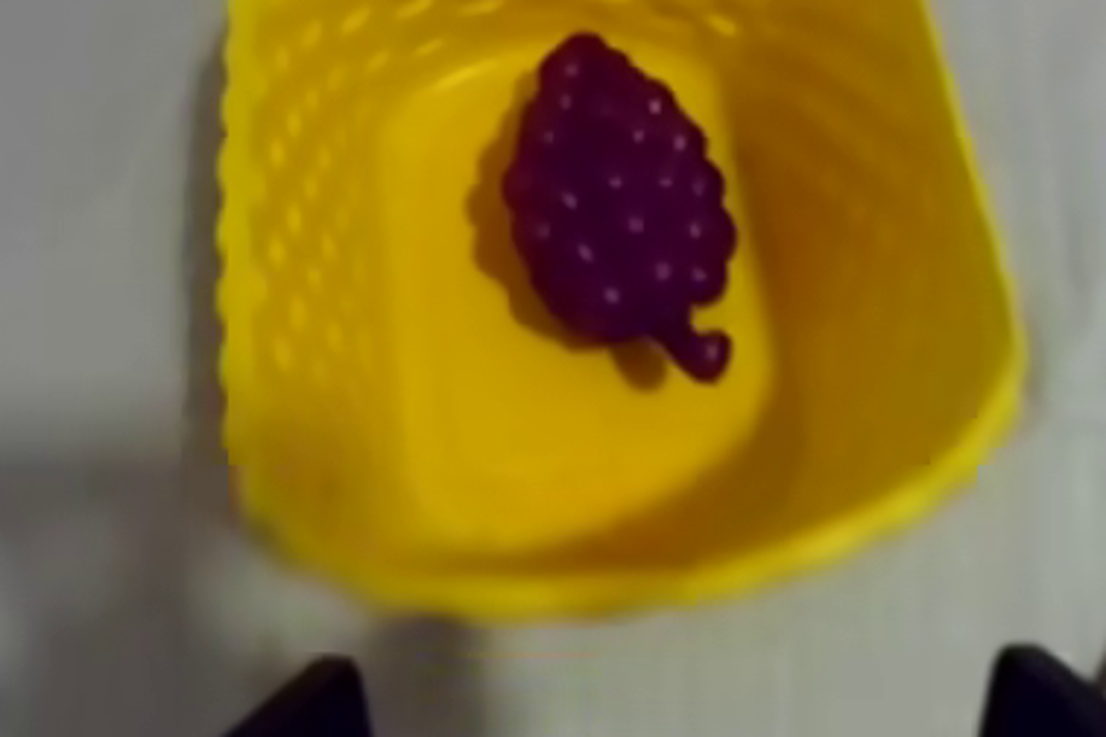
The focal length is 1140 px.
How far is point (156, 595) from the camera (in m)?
0.347
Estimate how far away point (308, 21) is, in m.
0.321
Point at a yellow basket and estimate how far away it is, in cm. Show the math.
Position in the image: (896, 171)
Edges: (220, 263), (1002, 263)
Apparent size = 1002 - 220 = 782 px
Physical size ≈ 19.3 cm
Distance = focal length · physical size / apparent size = 1140 · 19.3 / 782 = 28.1 cm
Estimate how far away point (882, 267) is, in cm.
32.4
